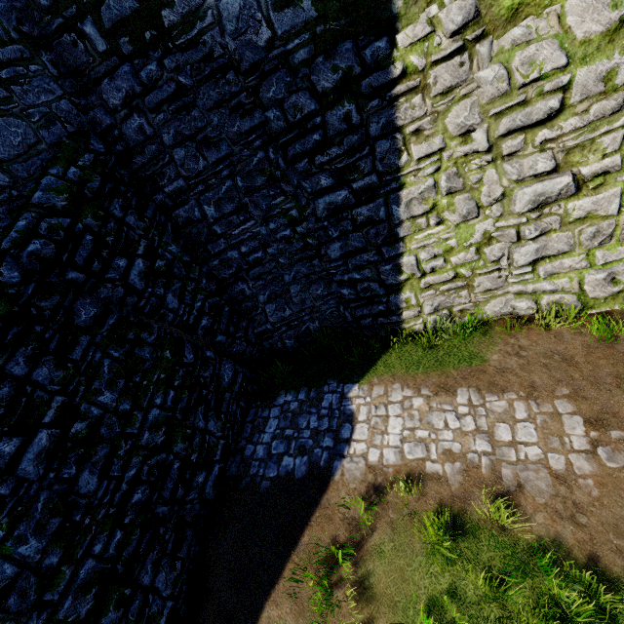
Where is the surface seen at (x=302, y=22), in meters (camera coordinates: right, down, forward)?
(-0.15, -4.64, 5.00)

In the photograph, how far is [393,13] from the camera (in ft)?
15.5

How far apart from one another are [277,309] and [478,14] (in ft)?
20.9

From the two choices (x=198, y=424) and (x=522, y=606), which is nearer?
(x=522, y=606)

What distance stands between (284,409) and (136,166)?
20.2ft

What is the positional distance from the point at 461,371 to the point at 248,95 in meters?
6.71

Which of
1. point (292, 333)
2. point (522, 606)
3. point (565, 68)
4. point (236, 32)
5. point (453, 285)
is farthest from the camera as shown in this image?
point (292, 333)

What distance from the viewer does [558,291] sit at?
20.3 feet

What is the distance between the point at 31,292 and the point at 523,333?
28.5 ft

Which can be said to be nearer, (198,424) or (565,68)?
(565,68)

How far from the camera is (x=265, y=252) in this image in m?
7.31

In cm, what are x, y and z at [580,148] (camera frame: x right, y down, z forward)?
(431, -262, 501)

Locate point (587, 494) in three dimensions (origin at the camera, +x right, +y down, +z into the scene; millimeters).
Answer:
(3807, 2527, 4312)

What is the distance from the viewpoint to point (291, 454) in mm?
6383

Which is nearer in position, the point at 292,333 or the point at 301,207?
the point at 301,207

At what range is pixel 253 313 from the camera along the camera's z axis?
26.1 feet

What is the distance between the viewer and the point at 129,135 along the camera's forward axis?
621 centimetres

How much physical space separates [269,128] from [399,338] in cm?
530

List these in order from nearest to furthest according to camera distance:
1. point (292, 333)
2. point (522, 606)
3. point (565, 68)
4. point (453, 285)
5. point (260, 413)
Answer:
point (522, 606)
point (565, 68)
point (453, 285)
point (260, 413)
point (292, 333)

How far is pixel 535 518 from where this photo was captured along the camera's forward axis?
4.33 meters

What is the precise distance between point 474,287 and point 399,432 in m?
3.43

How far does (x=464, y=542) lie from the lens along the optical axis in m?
4.43

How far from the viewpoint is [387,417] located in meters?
6.17
